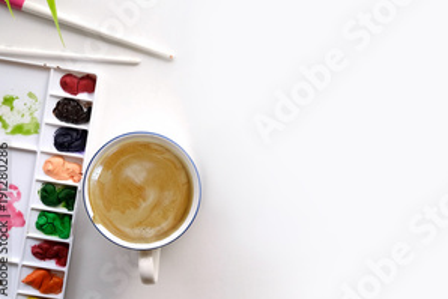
Query: Give me the width of the white enamel mug, please. I need it in meters. Tell me briefly.
Result: Best guess: 0.081 meters.
Query: Width of the mug rim please. I need it in meters. Answer in a sentence.
Result: I'd put it at 0.085 meters.
